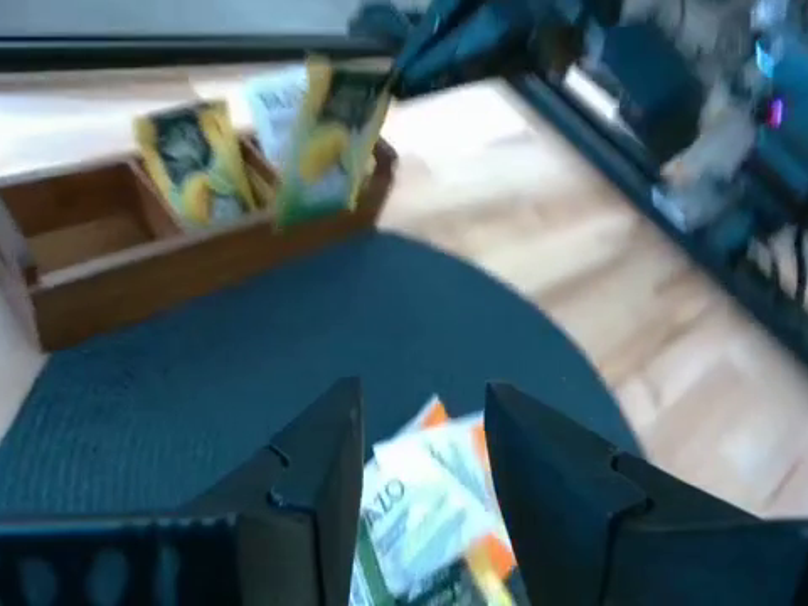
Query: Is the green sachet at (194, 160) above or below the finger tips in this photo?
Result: Above
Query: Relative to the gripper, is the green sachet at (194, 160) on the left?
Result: Yes
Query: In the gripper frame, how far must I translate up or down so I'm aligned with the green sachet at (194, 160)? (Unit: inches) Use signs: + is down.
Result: -1.1
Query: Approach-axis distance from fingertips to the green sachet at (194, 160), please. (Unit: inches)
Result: 9.5
